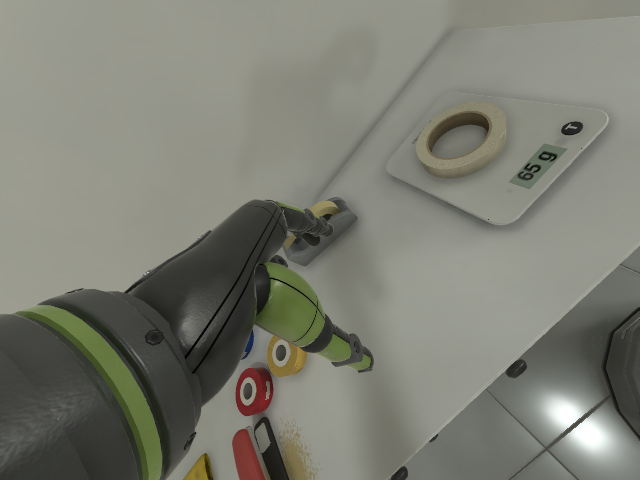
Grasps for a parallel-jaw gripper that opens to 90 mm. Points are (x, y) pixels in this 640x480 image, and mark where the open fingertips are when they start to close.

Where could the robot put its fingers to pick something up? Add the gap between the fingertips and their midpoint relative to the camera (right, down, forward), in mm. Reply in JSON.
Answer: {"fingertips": [[257, 362], [257, 419]], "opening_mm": 90, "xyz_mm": [-118, 281, 430]}

